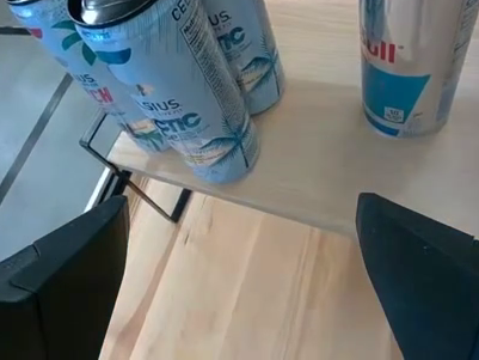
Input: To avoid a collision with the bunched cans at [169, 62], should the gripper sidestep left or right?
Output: right
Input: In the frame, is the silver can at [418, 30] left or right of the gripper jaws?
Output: right
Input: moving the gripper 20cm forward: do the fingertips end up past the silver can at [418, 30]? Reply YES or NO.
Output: YES
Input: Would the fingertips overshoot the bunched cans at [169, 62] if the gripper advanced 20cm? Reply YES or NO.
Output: YES
